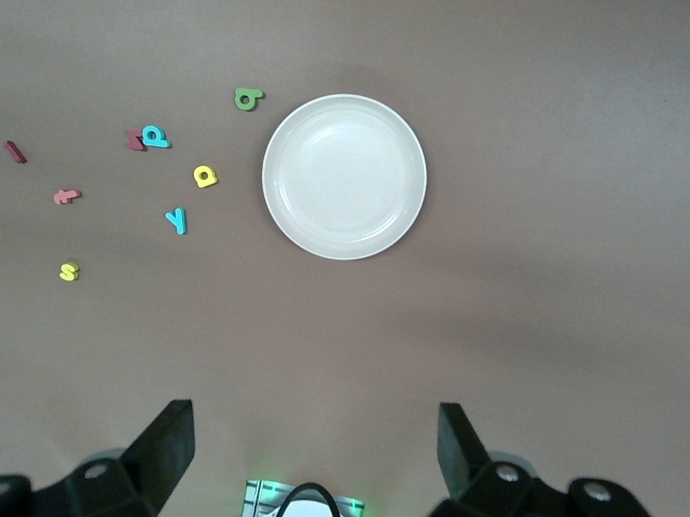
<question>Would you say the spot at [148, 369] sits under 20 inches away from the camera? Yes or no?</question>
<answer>No</answer>
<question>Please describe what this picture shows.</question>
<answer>A round white plate and several small colourful letters lie on a plain greyish-brown surface, with black gripper fingers visible at the lower edge.</answer>
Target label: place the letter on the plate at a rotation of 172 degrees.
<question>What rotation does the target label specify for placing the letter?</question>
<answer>The label specifies a rotation of 172 degrees.</answer>
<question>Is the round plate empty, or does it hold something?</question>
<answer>The plate is empty.</answer>
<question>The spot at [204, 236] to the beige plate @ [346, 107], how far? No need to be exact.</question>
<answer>Roughly 10 inches</answer>
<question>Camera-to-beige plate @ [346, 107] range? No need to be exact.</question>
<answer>Roughly 19 inches</answer>
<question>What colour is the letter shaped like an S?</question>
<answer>Yellow</answer>
